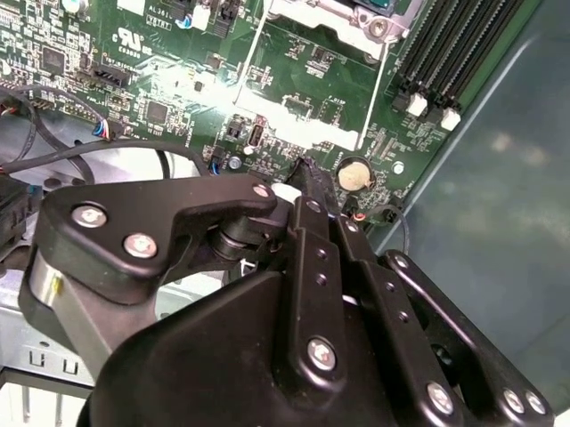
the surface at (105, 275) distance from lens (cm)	7
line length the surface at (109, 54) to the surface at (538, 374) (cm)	24
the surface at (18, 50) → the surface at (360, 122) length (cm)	19
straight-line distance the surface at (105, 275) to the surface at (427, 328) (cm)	9
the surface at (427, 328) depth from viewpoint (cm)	11
